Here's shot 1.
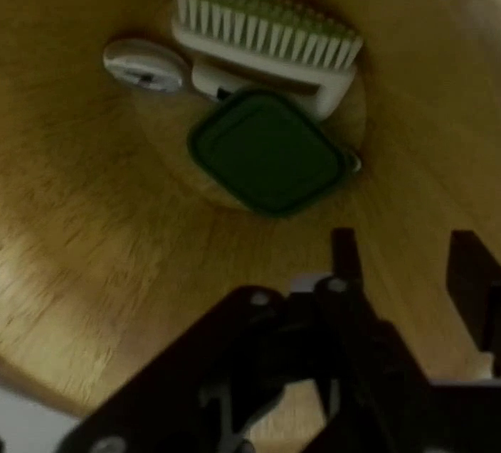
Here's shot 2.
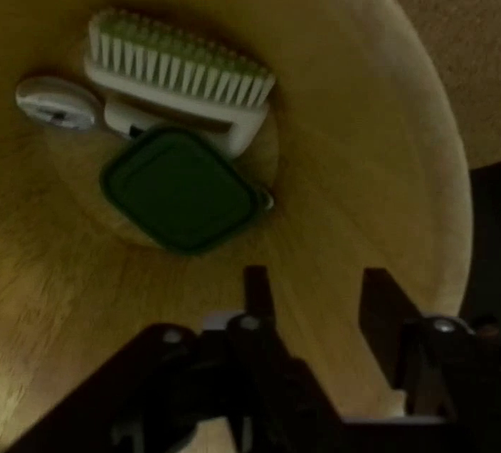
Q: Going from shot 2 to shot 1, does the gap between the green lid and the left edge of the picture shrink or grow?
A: grow
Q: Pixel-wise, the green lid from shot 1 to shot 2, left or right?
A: left
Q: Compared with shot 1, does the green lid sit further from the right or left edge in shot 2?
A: right
